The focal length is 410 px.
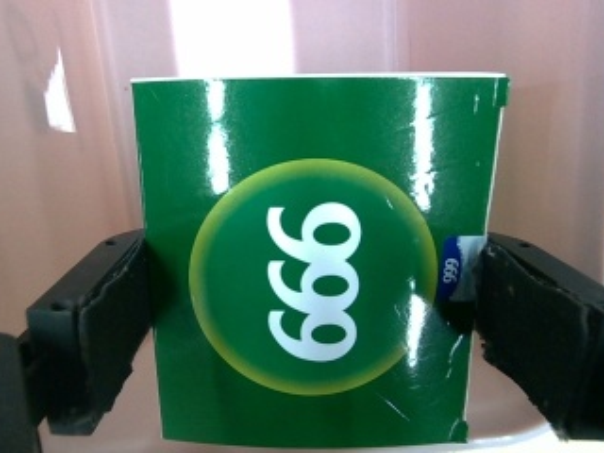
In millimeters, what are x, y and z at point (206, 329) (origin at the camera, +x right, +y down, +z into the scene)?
(-21, 23, 89)

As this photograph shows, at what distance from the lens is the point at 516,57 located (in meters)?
0.207

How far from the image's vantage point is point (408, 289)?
3.48 inches

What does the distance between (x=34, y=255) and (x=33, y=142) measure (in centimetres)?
6.0

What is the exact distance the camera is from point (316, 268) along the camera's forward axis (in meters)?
0.086

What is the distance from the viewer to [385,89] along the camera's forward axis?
79 mm

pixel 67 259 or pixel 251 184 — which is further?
pixel 67 259

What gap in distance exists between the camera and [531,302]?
7.6cm

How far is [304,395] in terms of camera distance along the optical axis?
0.092 meters

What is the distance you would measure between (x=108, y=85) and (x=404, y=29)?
5.77 inches

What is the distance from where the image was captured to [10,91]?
189mm

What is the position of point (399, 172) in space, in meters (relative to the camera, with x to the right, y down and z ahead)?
(0.019, -0.011, 0.083)

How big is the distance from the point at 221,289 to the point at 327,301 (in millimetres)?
23

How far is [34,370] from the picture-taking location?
6.0cm

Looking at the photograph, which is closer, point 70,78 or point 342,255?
point 342,255

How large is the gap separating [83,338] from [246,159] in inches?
1.70

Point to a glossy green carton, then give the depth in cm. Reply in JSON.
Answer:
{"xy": [318, 189], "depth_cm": 8.3}
